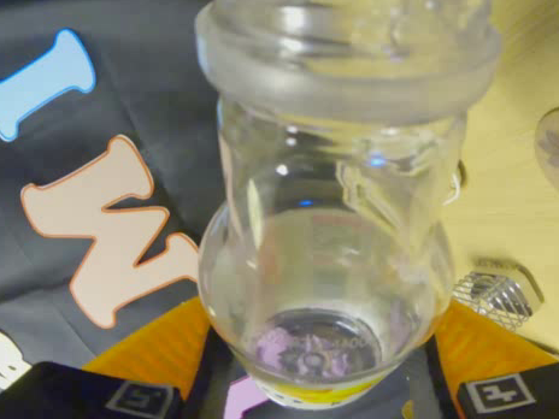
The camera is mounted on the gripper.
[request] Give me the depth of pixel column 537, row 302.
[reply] It's roughly 35.2 cm from the lens.
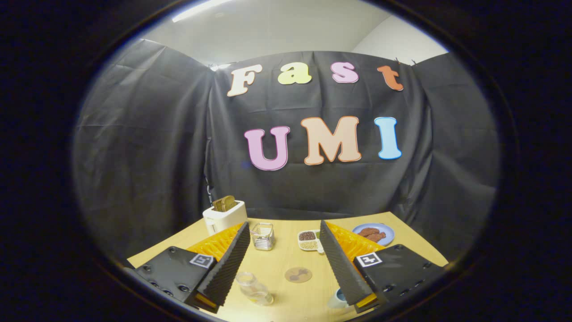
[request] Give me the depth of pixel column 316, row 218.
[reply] It's roughly 87.1 cm from the lens.
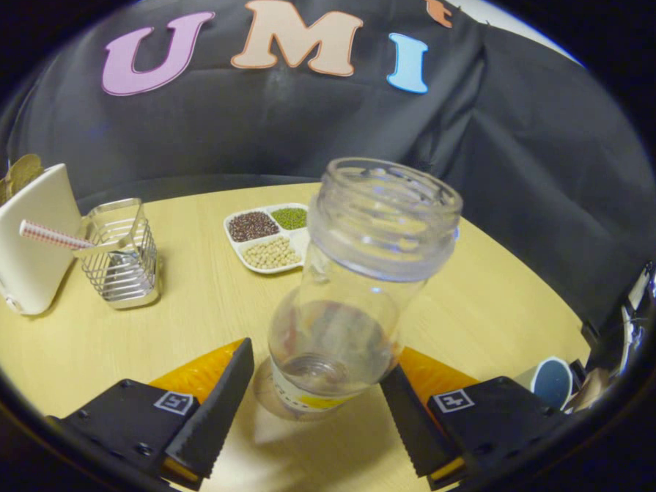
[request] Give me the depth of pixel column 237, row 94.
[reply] It's roughly 43.0 cm from the lens.
